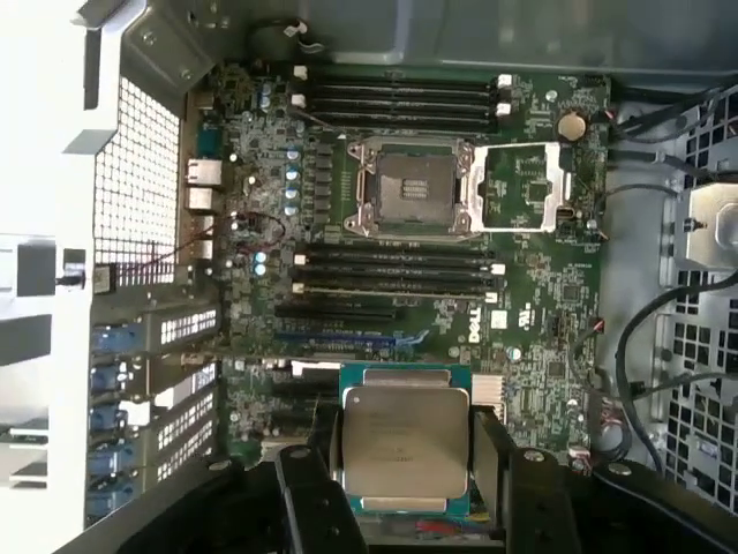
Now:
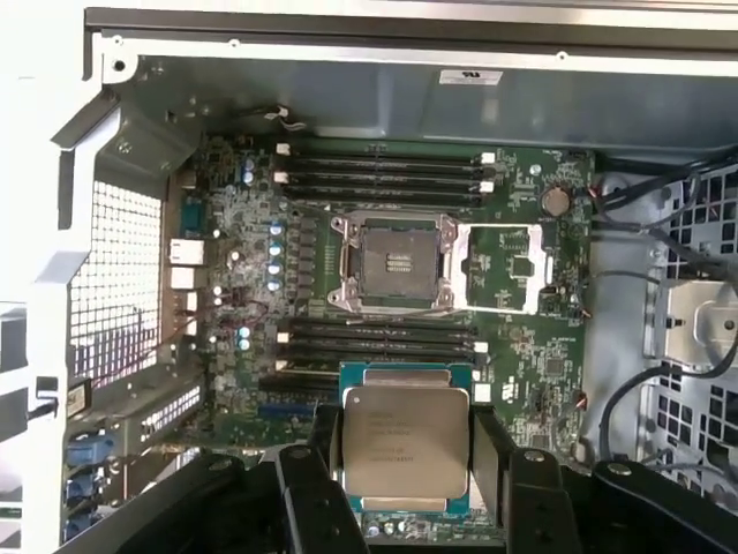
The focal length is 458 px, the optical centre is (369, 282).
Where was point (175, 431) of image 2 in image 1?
[193, 346]
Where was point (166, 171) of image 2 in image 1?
[186, 81]
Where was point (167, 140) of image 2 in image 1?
[189, 44]
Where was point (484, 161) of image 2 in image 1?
[501, 83]
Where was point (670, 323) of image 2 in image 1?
[691, 226]
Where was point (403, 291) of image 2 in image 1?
[419, 217]
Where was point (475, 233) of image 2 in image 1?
[492, 158]
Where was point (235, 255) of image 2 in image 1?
[252, 180]
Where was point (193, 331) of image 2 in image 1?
[209, 255]
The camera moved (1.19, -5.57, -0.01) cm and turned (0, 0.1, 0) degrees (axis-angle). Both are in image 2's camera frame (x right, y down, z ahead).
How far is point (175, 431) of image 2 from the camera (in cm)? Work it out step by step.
In image 1: (193, 346)
Lens distortion: small
Corrected for the turn = (193, 346) rotated by (0, -0.1, 0) degrees = (192, 346)
Disparity in y = 346 - 431 = -85 px
Pixels from centre = 346 - 282 = 64 px
Depth = (focal length * move down - pixels from centre * move ahead) / disparity = (458 * (-5.57) - 64 * (-0.01)) / (-85) = (-2551.06 - (-0.64)) / (-85) = -2550.42 / (-85) = 30.0 cm
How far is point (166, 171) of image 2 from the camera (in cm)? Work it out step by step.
In image 1: (186, 81)
Lens distortion: small
Corrected for the turn = (186, 81) rotated by (0, -0.1, 0) degrees = (185, 81)
Disparity in y = 81 - 171 = -90 px
Pixels from centre = 81 - 282 = -201 px
Depth = (focal length * move down - pixels from centre * move ahead) / disparity = (458 * (-5.57) - (-201) * (-0.01)) / (-90) = (-2551.06 - 2.01) / (-90) = -2553.07 / (-90) = 28.4 cm
